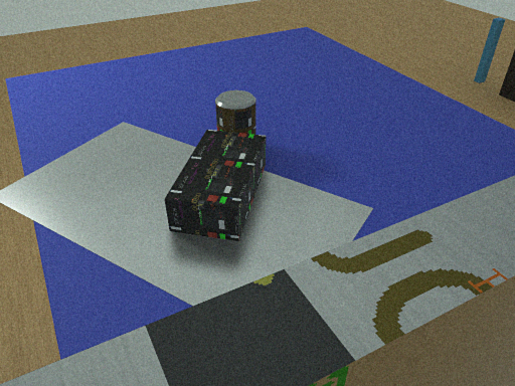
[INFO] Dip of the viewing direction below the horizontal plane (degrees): 37
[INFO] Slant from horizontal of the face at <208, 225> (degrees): 90
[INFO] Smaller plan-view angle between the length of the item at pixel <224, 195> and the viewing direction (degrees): 12
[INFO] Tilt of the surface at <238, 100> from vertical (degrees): 90
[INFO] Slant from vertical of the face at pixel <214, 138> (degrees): 90
